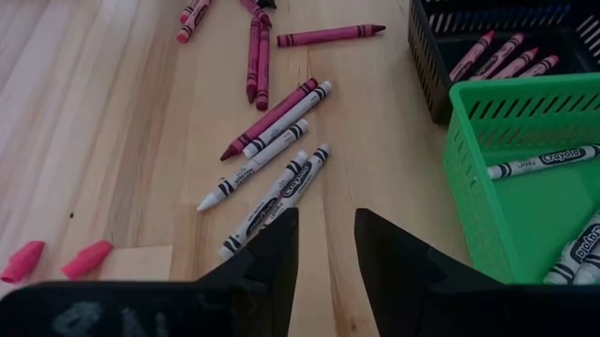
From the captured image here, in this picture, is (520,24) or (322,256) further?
(520,24)

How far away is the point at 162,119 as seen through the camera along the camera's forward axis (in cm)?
22.7

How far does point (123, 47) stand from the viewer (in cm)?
26.7

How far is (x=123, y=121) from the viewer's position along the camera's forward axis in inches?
8.98

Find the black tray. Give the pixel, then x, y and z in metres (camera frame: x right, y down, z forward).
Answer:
[487,47], at (0.147, -0.098, 0.238)

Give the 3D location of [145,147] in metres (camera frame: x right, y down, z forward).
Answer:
(-0.111, -0.017, 0.216)

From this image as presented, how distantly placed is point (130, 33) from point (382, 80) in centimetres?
23.0

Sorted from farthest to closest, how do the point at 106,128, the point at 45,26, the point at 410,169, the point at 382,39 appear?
the point at 45,26
the point at 382,39
the point at 106,128
the point at 410,169

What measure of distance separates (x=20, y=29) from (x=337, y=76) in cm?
30.5

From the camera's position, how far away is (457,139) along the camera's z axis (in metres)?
0.165

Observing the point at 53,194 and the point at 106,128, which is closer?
the point at 53,194

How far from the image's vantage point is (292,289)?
8.9 centimetres

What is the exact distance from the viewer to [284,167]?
0.666ft

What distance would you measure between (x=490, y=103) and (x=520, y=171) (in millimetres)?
54

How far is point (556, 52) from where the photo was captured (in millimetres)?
233

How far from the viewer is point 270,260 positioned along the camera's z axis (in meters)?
0.067

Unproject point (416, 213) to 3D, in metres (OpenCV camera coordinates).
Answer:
(0.070, 0.026, 0.184)

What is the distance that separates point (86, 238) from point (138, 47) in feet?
0.560

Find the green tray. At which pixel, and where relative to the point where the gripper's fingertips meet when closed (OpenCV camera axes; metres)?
(533, 178), offset (0.136, -0.015, 0.079)
